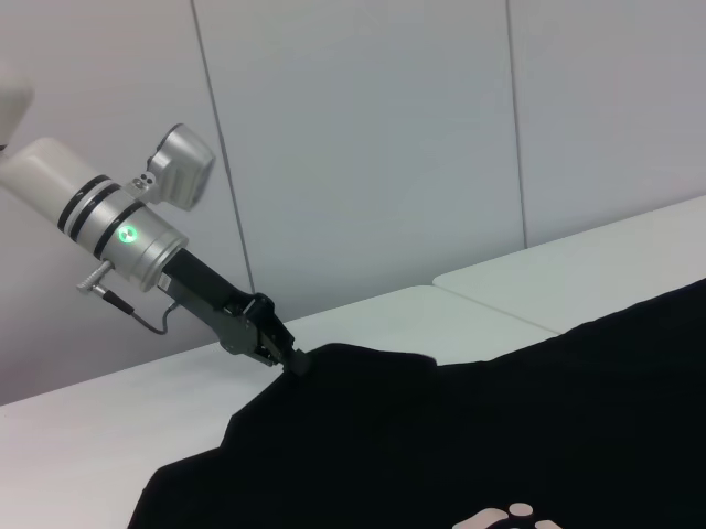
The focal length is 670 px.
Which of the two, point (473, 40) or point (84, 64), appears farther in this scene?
point (473, 40)

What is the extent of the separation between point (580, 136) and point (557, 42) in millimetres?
135

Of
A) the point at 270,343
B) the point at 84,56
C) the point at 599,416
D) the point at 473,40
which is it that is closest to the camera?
the point at 599,416

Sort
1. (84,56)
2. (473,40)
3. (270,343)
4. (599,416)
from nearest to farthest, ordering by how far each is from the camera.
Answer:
(599,416) → (270,343) → (84,56) → (473,40)

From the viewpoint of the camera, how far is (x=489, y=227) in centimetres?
93.7

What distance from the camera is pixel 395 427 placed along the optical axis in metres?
0.51

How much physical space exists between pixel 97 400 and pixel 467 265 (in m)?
0.51

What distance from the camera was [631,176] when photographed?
100.6 centimetres

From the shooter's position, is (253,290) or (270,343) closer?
(270,343)

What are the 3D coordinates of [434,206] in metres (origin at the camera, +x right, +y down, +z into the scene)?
(0.100, -0.080, 0.899)

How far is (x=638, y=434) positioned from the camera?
457 mm

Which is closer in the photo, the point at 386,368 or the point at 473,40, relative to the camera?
the point at 386,368

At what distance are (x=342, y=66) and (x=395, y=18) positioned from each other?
0.09 m

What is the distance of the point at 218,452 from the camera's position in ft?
1.67

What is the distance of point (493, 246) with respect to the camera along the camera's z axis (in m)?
0.95

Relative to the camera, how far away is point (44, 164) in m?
0.51

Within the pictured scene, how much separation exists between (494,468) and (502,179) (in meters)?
0.56

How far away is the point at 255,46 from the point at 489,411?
0.50 meters

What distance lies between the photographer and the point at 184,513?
44.0 centimetres

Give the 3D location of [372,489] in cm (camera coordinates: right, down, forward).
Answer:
(0.8, 14.5, 43.5)

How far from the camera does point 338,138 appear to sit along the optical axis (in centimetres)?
83.3

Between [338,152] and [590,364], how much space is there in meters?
0.42

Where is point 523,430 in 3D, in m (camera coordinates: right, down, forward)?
(0.117, 0.118, 0.481)
